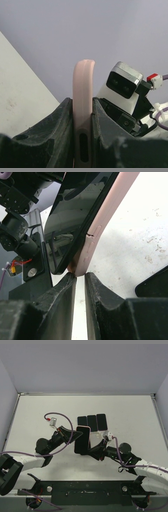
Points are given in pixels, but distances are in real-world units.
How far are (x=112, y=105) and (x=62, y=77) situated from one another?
0.553 metres

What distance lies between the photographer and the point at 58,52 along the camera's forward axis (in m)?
0.772

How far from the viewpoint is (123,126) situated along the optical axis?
0.254 meters

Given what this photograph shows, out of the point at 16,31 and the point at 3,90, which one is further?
the point at 16,31

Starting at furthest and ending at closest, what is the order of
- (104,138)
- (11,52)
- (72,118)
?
1. (11,52)
2. (72,118)
3. (104,138)

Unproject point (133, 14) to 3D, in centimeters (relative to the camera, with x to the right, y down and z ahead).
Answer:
(19.7, -27.5, 72.5)

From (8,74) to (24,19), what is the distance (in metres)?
0.282

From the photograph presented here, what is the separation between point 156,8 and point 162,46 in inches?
5.97

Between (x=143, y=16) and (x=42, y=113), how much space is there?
1.739ft

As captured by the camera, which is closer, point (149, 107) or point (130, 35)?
point (149, 107)

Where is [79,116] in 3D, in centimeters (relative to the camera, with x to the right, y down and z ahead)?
(-0.3, 1.9, 10.6)

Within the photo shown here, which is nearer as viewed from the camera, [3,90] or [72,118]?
[72,118]

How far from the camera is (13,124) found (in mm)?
466

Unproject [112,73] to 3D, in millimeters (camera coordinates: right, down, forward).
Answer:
(40, -15, 256)

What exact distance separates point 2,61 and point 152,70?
22.87 inches

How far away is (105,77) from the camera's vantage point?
79.1 centimetres

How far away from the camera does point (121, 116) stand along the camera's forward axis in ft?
0.833

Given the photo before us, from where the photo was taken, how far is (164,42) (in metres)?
0.751

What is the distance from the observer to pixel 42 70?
793 millimetres

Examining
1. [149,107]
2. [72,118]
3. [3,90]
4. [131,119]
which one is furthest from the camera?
[3,90]

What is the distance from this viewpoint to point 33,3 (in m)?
0.731

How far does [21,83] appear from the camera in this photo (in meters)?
0.612

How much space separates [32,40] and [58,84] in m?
0.212
